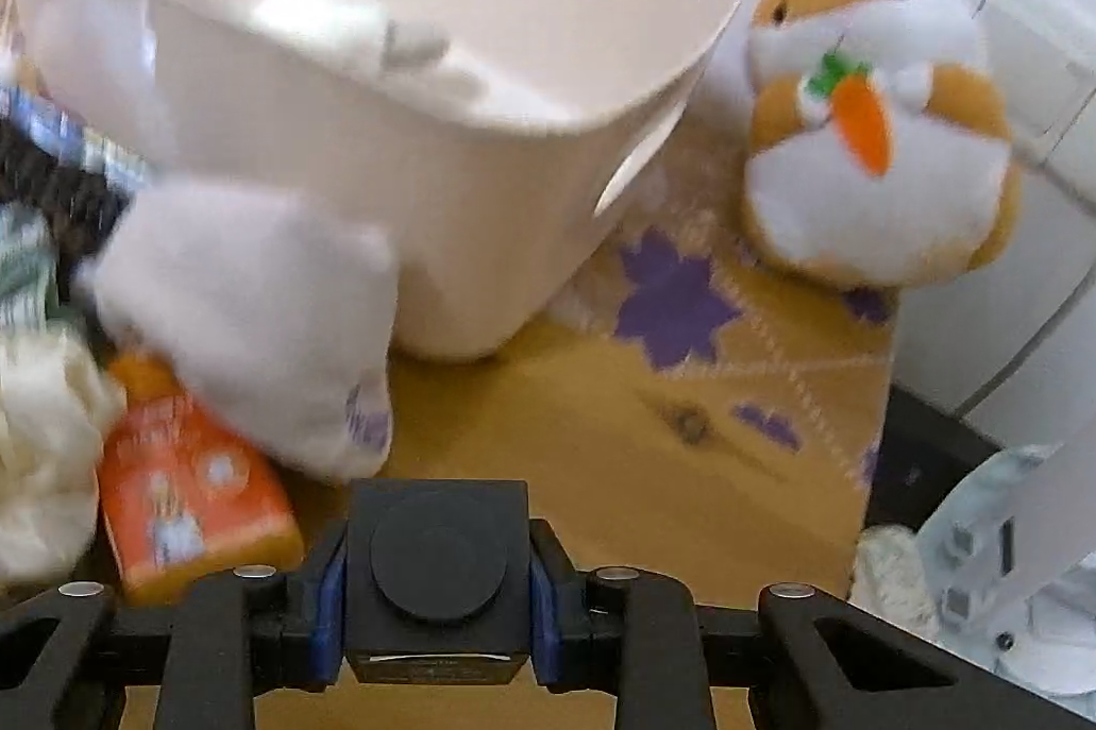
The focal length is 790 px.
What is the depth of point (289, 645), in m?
0.093
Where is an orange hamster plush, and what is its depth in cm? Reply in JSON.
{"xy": [870, 121], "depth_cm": 29.1}
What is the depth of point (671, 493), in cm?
28.1
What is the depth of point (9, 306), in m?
0.226
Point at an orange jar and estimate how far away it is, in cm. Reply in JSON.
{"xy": [190, 493], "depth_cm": 21.0}
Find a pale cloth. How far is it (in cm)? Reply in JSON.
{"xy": [265, 313], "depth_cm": 20.0}
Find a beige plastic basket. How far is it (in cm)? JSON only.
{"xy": [444, 205], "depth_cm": 22.5}
